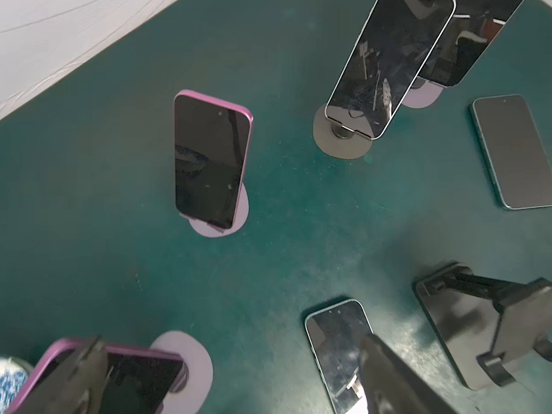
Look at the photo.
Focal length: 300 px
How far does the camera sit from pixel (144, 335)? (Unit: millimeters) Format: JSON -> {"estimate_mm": 354}
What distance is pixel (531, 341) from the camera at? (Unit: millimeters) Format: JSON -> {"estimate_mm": 326}
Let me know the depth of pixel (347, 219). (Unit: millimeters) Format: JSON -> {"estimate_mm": 410}
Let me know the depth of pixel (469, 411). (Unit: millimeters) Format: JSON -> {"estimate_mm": 379}
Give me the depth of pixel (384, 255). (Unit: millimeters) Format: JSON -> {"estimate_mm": 405}
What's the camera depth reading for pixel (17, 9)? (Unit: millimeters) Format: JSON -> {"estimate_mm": 308}
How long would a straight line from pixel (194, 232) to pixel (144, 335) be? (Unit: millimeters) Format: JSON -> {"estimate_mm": 127}
